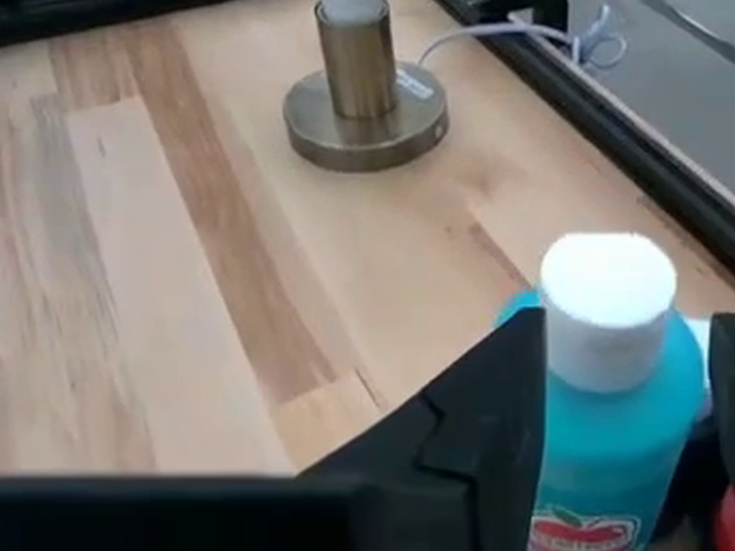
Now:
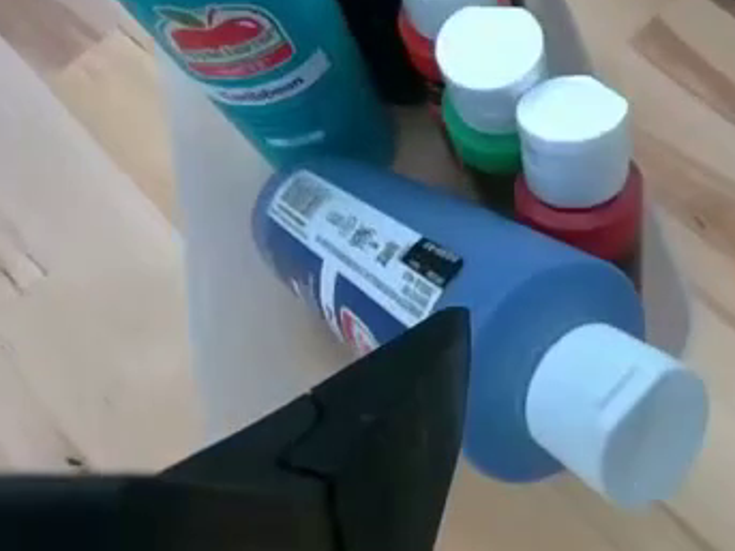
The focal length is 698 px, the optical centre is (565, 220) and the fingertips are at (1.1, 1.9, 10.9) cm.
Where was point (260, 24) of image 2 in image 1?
[626, 530]
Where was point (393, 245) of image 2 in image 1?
out of view
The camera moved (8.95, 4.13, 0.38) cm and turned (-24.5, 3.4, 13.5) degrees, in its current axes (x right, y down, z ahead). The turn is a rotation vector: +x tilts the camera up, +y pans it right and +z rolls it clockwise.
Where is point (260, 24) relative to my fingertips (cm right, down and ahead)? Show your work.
In image 1: (626, 530)
Lens distortion: small
Corrected for the turn = (626, 530) rotated by (24.5, -3.4, -13.5) degrees = (612, 199)
Disparity in x = 612 - 260 = 352 px
Pixels from centre = 612 - 565 = 47 px
Depth = (focal length * move right - pixels from centre * move ahead) / disparity = (698 * 8.95 - 47 * 0.38) / 352 = (6247.1 - 17.86) / 352 = 6229.24 / 352 = 17.7 cm
Right of the camera = (x - centre x) * depth / focal length = (260 - 565) * 17.7 / 698 = -7.7 cm
Down from the camera = (y - centre y) * depth / focal length = (24 - 220) * 17.7 / 698 = -5.0 cm
Offset = (right, down, depth) - fingertips = (-7.7, -5.0, 17.7) - (1.1, 1.9, 10.9) = (-8.8, -6.9, 6.8) cm
Would the fingertips close on that exact spot? no
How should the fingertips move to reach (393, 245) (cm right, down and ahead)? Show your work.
In image 1: out of view, so can't triangulate
Estimated depth ≈ 16.1 cm
Right of the camera = (x - centre x) * depth / focal length = (393 - 565) * 16.1 / 698 = -4.0 cm
Down from the camera = (y - centre y) * depth / focal length = (245 - 220) * 16.1 / 698 = 0.6 cm
Offset = (right, down, depth) - fingertips = (-4.0, 0.6, 16.1) - (1.1, 1.9, 10.9) = (-5.1, -1.3, 5.2) cm
Would the fingertips close on that exact spot? no
